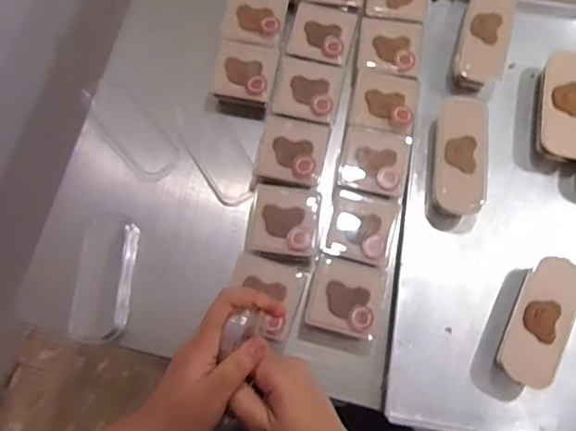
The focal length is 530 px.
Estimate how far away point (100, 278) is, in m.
0.65
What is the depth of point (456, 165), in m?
0.67
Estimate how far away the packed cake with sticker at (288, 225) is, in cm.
67.0
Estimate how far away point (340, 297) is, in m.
0.63
